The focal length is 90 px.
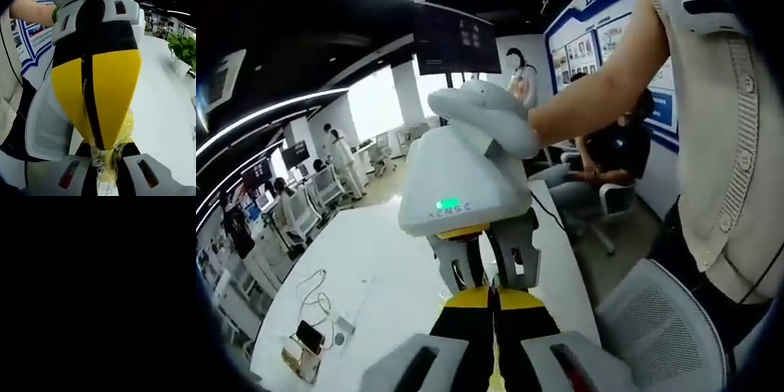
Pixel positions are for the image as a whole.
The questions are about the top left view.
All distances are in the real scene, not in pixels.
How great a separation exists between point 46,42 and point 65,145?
1916mm

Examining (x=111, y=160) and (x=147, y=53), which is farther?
(x=147, y=53)

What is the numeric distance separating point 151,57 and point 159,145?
69.8cm

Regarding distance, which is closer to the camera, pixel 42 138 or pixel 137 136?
pixel 42 138

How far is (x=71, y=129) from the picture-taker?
350 mm

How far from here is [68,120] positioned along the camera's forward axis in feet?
1.193

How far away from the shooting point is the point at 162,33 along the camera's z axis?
279.2cm

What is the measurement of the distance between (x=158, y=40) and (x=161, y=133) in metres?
1.567

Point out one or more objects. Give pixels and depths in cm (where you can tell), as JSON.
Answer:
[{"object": "green plant", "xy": [186, 49]}, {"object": "yellow block", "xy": [109, 173]}, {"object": "big white table", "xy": [168, 106], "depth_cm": 30.9}]

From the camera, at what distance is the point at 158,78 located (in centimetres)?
42.2

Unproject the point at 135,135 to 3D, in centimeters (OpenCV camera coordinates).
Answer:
(13.6, 14.1, 27.3)

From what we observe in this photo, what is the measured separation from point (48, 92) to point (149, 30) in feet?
20.134

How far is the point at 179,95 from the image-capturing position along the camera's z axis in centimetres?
32.7

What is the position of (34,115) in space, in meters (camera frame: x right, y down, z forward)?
(-0.222, 0.060, 0.237)

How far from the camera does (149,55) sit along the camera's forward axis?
24.00 inches

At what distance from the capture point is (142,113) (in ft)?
1.054

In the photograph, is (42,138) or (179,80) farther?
(179,80)

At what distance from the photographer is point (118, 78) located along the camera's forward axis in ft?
0.136
